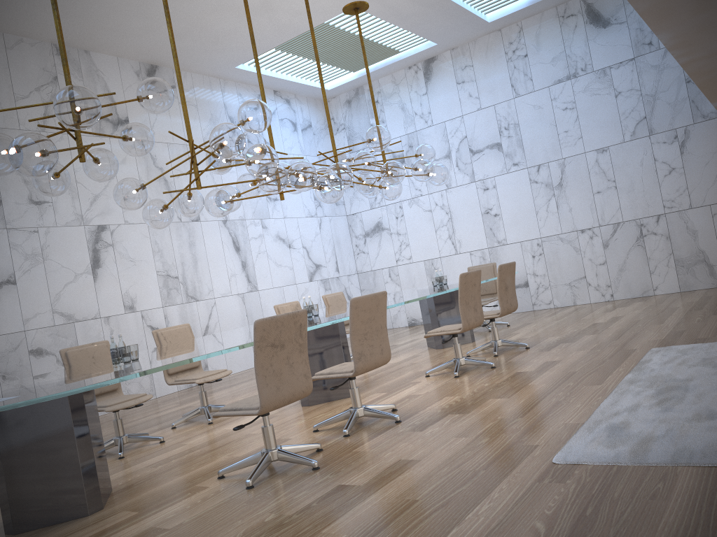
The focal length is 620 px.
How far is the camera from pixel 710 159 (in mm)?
9298

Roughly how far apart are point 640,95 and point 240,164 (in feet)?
23.9

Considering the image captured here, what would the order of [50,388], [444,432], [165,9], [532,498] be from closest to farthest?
[532,498], [50,388], [444,432], [165,9]

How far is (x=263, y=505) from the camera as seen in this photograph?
3394 mm

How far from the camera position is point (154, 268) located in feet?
29.7

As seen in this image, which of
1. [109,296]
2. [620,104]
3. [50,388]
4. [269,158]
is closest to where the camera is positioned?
[50,388]

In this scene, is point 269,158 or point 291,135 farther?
point 291,135

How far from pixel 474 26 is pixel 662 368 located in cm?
760

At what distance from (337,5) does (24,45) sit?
13.7 ft

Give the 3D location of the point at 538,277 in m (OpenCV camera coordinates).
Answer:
(3.17, 0.15, 10.95)

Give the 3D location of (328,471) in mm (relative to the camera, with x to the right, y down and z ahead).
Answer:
(-181, 1239, 3782)

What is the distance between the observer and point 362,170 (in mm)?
7324

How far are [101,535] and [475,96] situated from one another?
9815mm

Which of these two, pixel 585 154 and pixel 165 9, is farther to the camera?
pixel 585 154

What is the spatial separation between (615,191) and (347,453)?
7.75m

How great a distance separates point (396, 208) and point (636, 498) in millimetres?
10110

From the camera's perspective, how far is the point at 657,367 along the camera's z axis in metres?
4.81

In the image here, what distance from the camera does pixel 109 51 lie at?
29.2 feet

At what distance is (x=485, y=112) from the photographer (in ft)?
36.8

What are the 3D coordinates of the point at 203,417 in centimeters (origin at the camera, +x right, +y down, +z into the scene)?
(-162, 156, 647)

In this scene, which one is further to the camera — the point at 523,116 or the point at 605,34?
the point at 523,116

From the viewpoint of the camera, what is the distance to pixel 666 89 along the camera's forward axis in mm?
9539

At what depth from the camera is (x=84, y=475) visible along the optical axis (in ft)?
12.5
